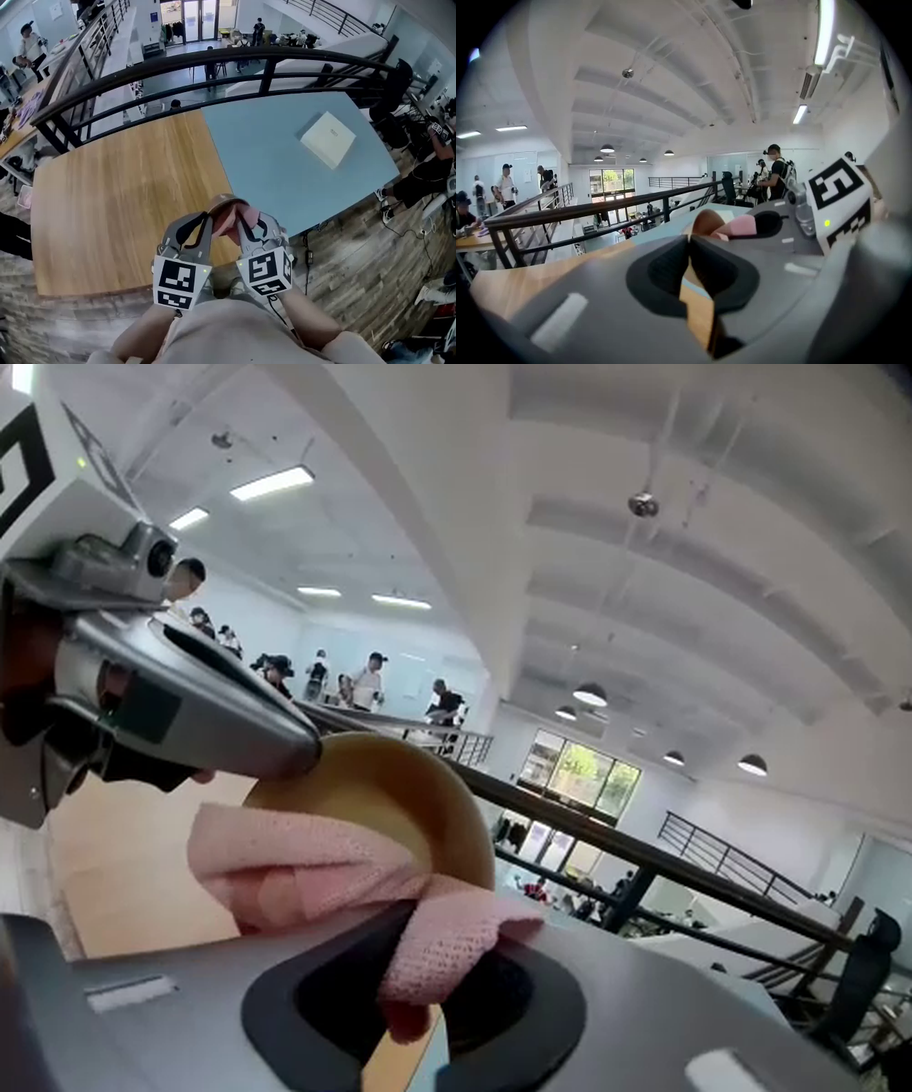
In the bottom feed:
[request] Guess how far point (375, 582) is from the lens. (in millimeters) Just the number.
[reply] 5740
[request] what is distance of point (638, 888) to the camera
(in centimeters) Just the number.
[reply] 82.6
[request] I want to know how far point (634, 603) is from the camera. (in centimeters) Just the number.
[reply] 390.1
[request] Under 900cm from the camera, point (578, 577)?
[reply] Yes
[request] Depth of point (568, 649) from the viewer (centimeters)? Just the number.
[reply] 594.4
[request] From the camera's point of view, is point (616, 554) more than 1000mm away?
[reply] Yes
